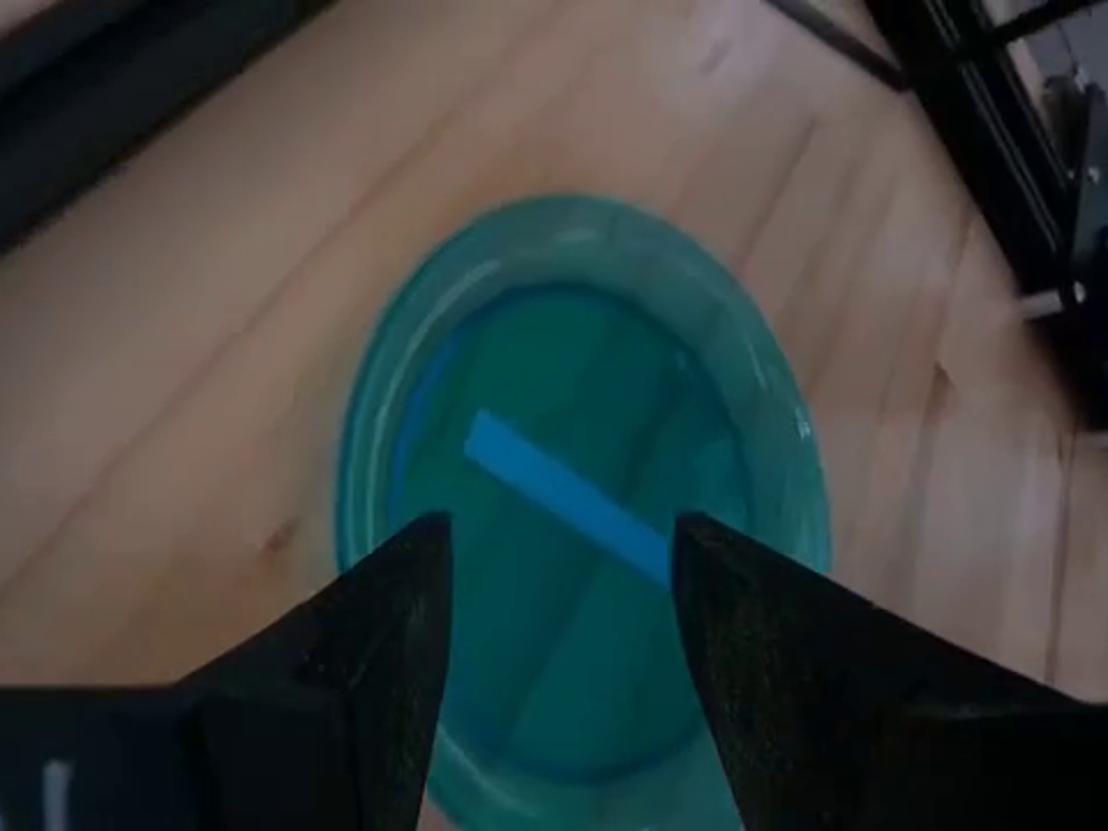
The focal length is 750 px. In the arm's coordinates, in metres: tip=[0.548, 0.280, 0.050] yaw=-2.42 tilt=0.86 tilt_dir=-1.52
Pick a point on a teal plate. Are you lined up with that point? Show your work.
Teal plate: at (571, 465)
Where the gripper would land if lowered straight down: (414, 578)
Offset right in the picture: about 0.041 m
Offset up in the picture: about 0.029 m
Picture right, in the arm's axes = (cos(yaw), sin(yaw)) = (cos(-2.42), sin(-2.42)) = (-0.751, -0.661)
Picture up, in the arm's axes = (-sin(yaw), cos(yaw)) = (0.661, -0.751)
Move = offset right * picture right + offset up * picture up = 0.041 * (-0.751, -0.661) + 0.029 * (0.661, -0.751) = (-0.012, -0.049) m
Target = tip + move = (0.548, 0.280) + (-0.012, -0.049) = (0.536, 0.231) m
Distance to move = sqrt((-0.012)^2 + (-0.049)^2) = 0.050 m
Lined up (within 0.02 m)? 0.050 >= 0.02, so no
